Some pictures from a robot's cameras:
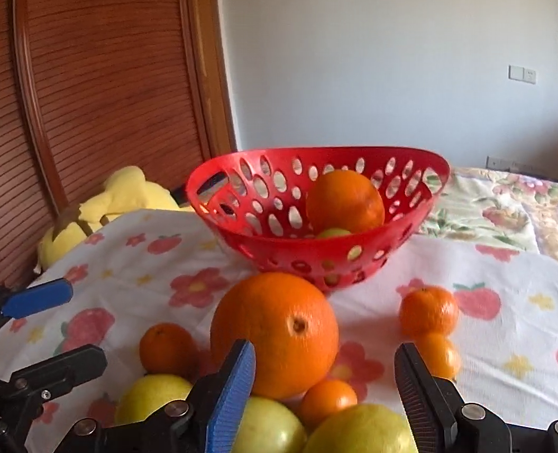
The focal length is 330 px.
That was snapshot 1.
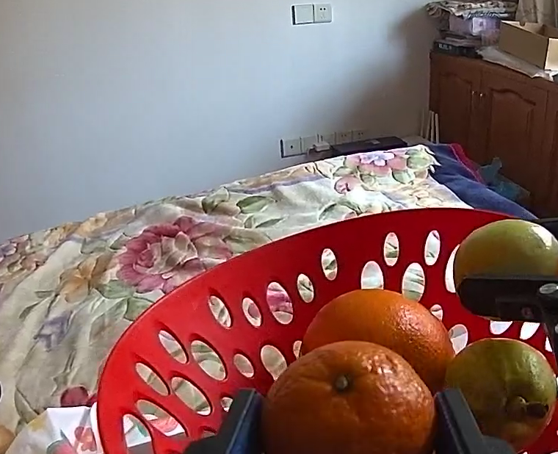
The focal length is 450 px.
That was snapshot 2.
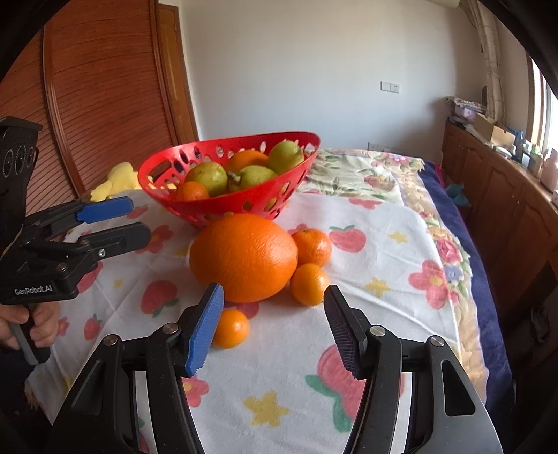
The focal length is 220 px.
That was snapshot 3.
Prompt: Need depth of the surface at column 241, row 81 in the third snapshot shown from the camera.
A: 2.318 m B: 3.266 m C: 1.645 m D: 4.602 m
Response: C

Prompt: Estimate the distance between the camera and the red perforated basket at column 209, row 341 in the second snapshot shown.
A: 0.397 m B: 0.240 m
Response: B

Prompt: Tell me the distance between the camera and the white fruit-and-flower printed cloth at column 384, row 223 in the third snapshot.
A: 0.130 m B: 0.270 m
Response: B

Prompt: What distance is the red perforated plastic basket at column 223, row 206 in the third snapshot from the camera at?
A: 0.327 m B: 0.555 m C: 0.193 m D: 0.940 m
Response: C

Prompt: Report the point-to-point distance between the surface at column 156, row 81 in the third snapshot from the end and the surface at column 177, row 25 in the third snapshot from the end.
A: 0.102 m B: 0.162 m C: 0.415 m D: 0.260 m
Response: D

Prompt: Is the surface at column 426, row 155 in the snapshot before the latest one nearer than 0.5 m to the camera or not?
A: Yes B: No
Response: B

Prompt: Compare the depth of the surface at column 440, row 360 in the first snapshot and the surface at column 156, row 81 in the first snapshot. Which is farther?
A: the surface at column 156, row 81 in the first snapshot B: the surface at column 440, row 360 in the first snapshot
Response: A

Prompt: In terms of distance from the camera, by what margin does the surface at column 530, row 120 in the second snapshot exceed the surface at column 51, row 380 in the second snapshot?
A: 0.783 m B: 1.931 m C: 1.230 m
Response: A

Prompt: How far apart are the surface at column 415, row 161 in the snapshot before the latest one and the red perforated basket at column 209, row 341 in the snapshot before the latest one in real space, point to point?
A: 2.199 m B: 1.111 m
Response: B

